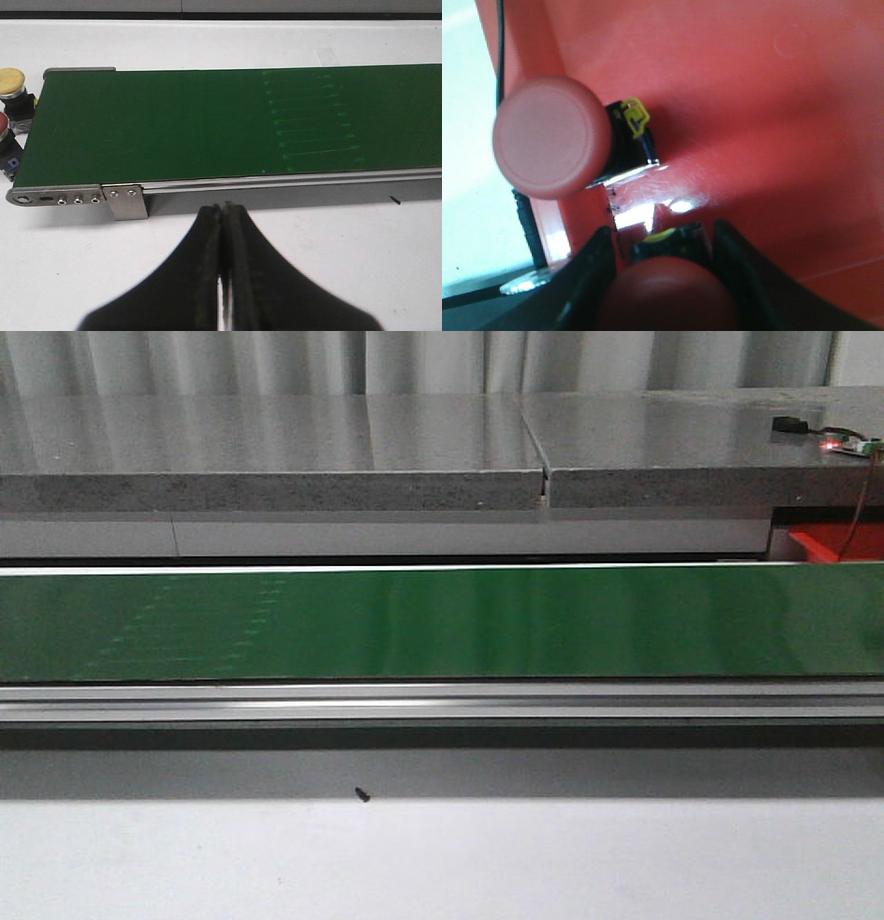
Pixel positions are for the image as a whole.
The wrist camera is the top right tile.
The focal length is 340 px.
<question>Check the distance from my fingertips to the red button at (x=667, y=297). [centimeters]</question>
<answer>I estimate 2.6 cm.</answer>
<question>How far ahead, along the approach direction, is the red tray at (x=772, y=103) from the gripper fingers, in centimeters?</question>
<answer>About 7.0 cm along the axis.</answer>
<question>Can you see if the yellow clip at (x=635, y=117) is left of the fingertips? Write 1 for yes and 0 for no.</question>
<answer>1</answer>
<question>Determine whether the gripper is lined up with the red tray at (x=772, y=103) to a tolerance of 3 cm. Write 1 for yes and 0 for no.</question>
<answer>0</answer>
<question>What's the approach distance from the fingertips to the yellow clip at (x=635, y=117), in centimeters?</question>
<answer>About 3.8 cm along the axis.</answer>
